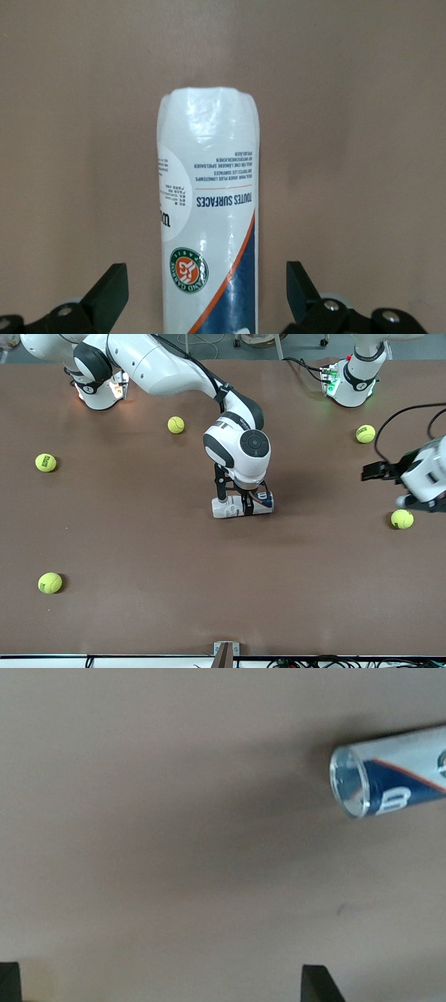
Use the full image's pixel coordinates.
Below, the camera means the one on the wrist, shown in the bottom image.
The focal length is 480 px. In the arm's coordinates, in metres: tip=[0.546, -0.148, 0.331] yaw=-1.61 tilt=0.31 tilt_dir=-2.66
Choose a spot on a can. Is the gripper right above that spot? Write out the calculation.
Can: pixel (420, 765)
Spot straight below the gripper: (125, 757)
Gap right in the image ~ 0.273 m
Gap up in the image ~ -0.003 m
Image right, in the arm's axes = (cos(yaw), sin(yaw)) = (cos(-1.61), sin(-1.61)) = (-0.039, -0.999)
Image up, in the arm's axes = (-sin(yaw), cos(yaw)) = (0.999, -0.039)
Move = gap right * image right + gap up * image up = 0.273 * (-0.039, -0.999) + (-0.003) * (0.999, -0.039) = (-0.014, -0.273) m
Goal = tip + move = (0.546, -0.148) + (-0.014, -0.273) = (0.532, -0.421) m
Length of the move = sqrt((-0.014)**2 + (-0.273)**2) = 0.273 m
Lined up (within 0.02 m)? 0.273 >= 0.02, so no
